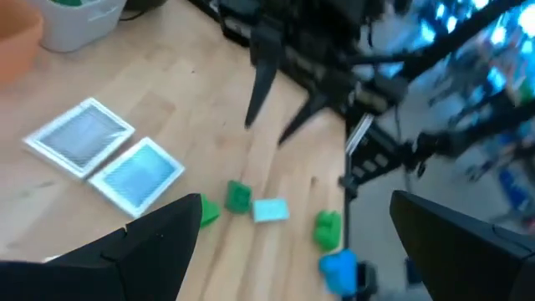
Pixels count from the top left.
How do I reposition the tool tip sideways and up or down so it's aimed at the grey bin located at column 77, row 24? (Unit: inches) Left 9.9 inches, up 3.6 inches
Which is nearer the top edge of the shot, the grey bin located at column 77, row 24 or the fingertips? The grey bin located at column 77, row 24
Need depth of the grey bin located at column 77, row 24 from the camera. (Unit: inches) 13.1 inches
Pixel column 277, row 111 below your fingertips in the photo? No
